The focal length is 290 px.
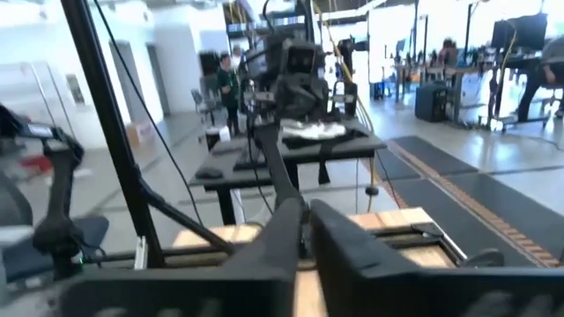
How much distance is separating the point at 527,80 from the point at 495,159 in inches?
68.28

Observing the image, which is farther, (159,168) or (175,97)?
(175,97)

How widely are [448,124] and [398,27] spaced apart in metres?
1.912

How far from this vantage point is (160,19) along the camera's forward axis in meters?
4.833

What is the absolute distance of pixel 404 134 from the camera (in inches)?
180.17

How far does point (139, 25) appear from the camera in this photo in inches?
189.79

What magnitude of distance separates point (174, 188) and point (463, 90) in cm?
486.5

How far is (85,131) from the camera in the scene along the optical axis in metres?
4.622

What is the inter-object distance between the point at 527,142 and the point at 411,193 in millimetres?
2272

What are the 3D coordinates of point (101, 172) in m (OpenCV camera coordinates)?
(-2.499, 0.162, 4.017)

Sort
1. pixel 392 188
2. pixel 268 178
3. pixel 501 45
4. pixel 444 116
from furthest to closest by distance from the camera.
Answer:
pixel 444 116, pixel 501 45, pixel 392 188, pixel 268 178

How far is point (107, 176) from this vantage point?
3.849m

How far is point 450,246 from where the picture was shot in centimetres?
68.9

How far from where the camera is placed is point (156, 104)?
16.922 ft

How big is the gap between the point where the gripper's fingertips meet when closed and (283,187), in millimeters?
597

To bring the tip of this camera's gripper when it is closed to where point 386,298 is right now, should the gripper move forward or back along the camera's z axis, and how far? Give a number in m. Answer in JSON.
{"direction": "back", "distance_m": 0.054}

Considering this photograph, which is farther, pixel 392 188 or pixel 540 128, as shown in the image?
pixel 540 128

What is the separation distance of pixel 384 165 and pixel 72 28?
11.179 ft

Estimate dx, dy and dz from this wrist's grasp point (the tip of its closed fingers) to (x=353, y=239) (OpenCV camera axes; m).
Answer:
(0.009, 0.002, -0.034)

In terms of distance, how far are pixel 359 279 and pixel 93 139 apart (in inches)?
218.88

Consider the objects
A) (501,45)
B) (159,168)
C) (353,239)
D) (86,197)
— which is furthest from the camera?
(501,45)

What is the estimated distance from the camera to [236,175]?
114.0cm

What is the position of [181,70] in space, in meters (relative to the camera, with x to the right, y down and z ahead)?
(-1.737, -1.609, 5.116)

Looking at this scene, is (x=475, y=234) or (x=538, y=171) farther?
(x=538, y=171)

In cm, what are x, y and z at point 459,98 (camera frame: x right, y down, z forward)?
(304.2, -105.4, 478.8)

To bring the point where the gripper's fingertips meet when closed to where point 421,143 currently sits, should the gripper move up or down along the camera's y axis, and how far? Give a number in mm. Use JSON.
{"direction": "up", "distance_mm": 258}

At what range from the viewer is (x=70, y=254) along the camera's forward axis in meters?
0.746
